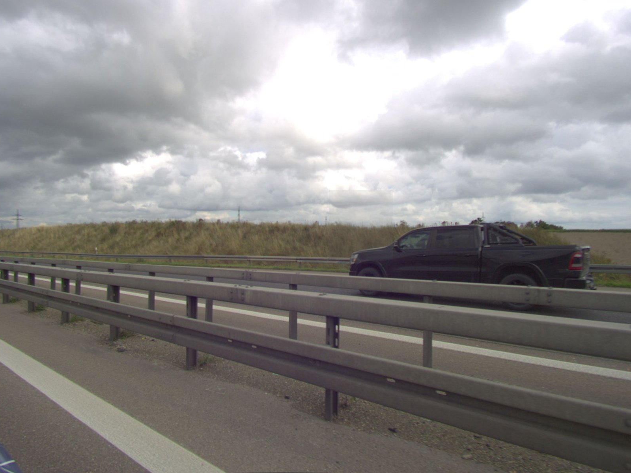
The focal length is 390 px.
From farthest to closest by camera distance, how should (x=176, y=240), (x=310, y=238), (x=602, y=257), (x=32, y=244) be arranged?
(x=32, y=244), (x=176, y=240), (x=310, y=238), (x=602, y=257)

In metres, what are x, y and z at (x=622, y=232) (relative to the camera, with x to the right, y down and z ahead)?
(5.88, -0.07, 8.06)

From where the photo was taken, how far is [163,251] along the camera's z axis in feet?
161

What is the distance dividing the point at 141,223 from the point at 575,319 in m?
67.9

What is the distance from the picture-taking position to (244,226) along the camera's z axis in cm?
4735

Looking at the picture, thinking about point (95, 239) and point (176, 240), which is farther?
point (95, 239)

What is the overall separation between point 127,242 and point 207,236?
15.8m

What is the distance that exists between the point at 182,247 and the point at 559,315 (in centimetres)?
4833

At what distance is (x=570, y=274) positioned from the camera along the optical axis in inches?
328

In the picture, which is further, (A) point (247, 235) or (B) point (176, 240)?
(B) point (176, 240)

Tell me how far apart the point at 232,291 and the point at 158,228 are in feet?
158

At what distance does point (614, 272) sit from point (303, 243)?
3289 centimetres

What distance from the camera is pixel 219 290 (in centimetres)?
1290

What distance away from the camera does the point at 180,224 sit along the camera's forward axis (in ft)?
178

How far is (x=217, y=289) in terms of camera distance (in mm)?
13050

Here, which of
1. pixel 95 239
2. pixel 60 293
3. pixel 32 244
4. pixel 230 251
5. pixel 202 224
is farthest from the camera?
pixel 32 244

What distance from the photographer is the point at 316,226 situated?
41893 millimetres

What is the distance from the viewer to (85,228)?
234ft

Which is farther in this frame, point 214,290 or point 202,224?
point 202,224

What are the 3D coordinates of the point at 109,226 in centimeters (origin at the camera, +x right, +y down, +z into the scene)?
(-3578, -175, 6579)

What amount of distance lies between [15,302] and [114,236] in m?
56.5

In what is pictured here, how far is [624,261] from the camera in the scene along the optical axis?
25.9 ft

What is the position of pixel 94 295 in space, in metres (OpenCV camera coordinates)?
(-6.52, 1.71, 11.15)
